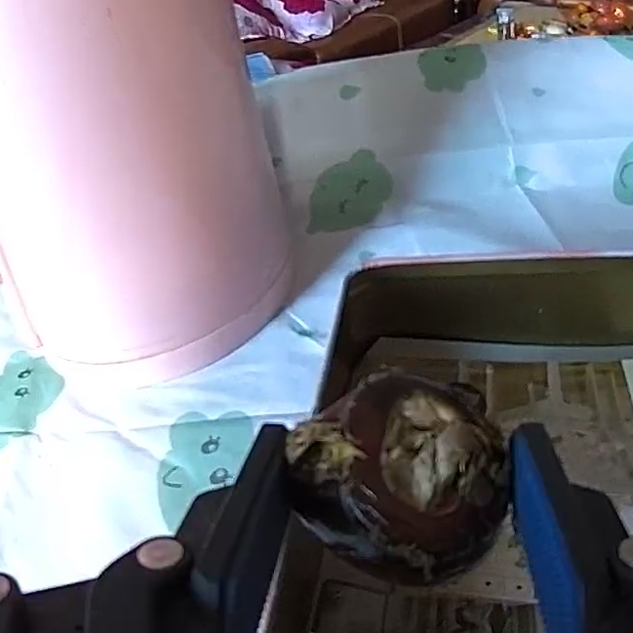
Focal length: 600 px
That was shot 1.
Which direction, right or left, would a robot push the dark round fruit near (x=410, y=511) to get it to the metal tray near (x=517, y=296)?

Right

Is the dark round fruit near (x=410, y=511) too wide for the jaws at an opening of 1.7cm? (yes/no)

Yes

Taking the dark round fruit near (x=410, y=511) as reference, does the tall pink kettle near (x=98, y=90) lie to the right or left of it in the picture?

Left

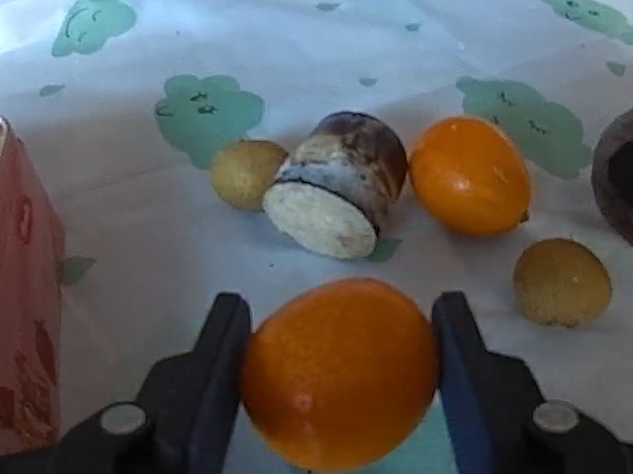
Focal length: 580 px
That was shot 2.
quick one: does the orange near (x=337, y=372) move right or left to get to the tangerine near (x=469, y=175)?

Right

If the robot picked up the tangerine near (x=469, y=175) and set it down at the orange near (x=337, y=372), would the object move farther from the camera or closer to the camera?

Closer

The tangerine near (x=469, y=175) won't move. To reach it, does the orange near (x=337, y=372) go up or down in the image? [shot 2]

Up

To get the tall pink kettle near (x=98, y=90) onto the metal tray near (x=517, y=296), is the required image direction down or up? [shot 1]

Down

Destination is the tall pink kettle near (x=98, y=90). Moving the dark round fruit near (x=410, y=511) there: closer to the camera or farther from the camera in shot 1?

Farther

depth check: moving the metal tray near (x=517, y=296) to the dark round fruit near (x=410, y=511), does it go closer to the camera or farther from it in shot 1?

Closer

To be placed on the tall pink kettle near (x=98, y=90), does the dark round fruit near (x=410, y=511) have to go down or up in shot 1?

Up

